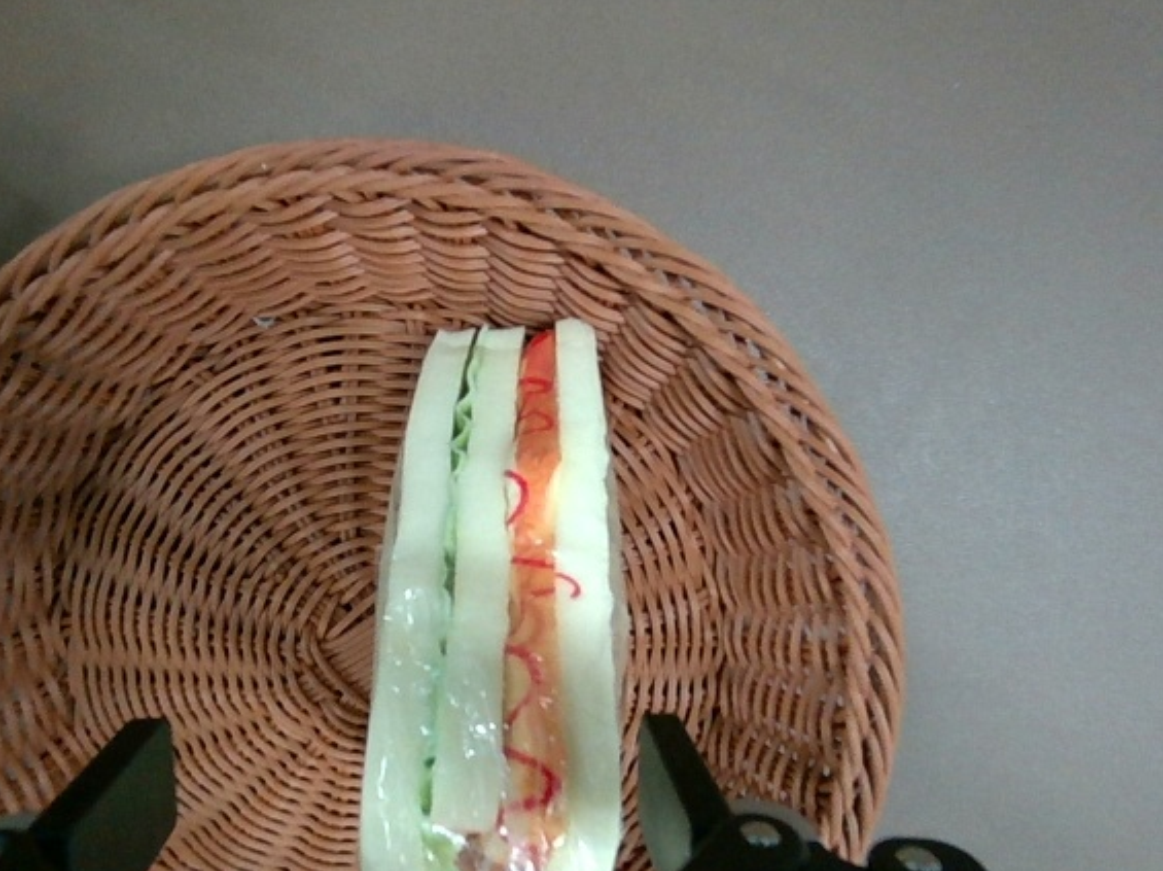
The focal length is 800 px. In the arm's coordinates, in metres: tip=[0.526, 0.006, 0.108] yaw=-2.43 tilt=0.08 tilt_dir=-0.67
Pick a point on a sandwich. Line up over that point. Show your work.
Sandwich: pixel (495, 635)
Where the gripper would land: (459, 738)
Error right in the image: about 0.008 m
Error up in the image: about 0.021 m
Image right, in the arm's axes = (cos(yaw), sin(yaw)) = (cos(-2.43), sin(-2.43)) = (-0.757, -0.653)
Image up, in the arm's axes = (-sin(yaw), cos(yaw)) = (0.653, -0.757)
Move = error right * image right + error up * image up = 0.008 * (-0.757, -0.653) + 0.021 * (0.653, -0.757) = (0.008, -0.021) m
Goal = tip + move = (0.526, 0.006) + (0.008, -0.021) = (0.534, -0.015) m
Distance to move = sqrt(0.008^2 + (-0.021)^2) = 0.022 m
Lined up already (within 0.02 m)? 0.022 >= 0.02, so no
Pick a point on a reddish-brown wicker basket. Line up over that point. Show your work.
Reddish-brown wicker basket: pixel (122, 493)
Where the gripper would land: (459, 738)
Error right in the image: about -0.112 m
Error up in the image: about 0.044 m
Image right, in the arm's axes = (cos(yaw), sin(yaw)) = (cos(-2.43), sin(-2.43)) = (-0.757, -0.653)
Image up, in the arm's axes = (-sin(yaw), cos(yaw)) = (0.653, -0.757)
Move = error right * image right + error up * image up = -0.112 * (-0.757, -0.653) + 0.044 * (0.653, -0.757) = (0.114, 0.040) m
Goal = tip + move = (0.526, 0.006) + (0.114, 0.040) = (0.640, 0.046) m
Distance to move = sqrt(0.114^2 + 0.040^2) = 0.121 m
Lined up already (within 0.02 m)? 0.121 >= 0.02, so no
